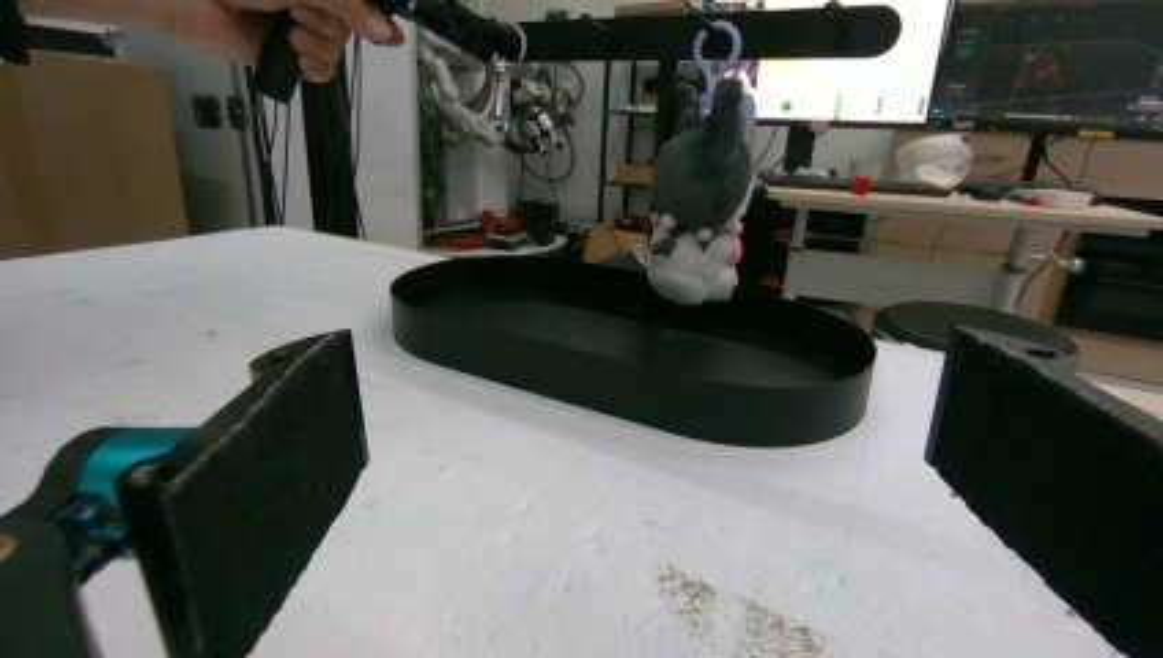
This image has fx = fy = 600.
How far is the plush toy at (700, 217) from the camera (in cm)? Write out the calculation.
True size ≈ 10.7 cm
Opposite edges: (697, 303), (705, 117)
Apparent size = √((705 - 697)² + (303 - 117)²) = 186 px
Distance = focal length · true size / apparent size = 600 · 10.7 / 186 = 34.5 cm
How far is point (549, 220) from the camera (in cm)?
345.1
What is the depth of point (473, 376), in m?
0.322
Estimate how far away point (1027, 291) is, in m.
2.005
